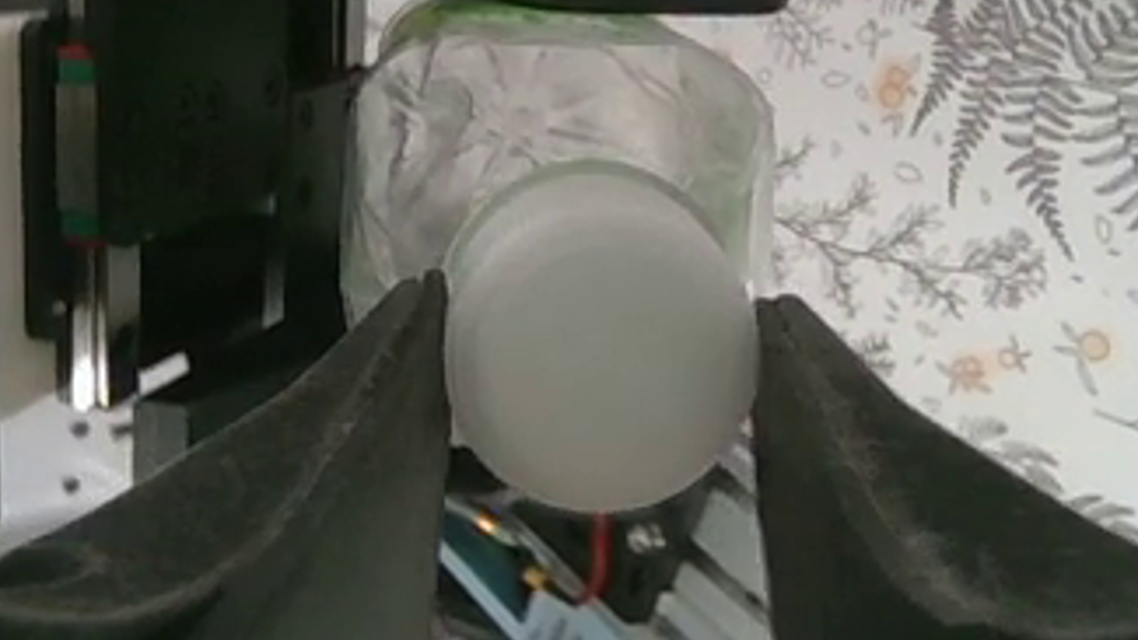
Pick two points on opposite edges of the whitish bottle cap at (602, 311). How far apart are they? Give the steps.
Physical span ~ 3.6 cm
Opposite edges: (602, 166), (602, 508)
Apparent span = 508 - 166 = 342 px
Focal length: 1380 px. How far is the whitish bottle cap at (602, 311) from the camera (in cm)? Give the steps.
Depth = focal length * physical span / apparent span = 1380 * 3.6 / 342 = 14.5 cm
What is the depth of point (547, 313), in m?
0.143
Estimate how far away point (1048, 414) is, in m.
0.401
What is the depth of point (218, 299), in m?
0.243
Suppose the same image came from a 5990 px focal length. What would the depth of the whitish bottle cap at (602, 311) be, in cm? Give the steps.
Depth = focal length * physical span / apparent span = 5990 * 3.6 / 342 = 63.1 cm
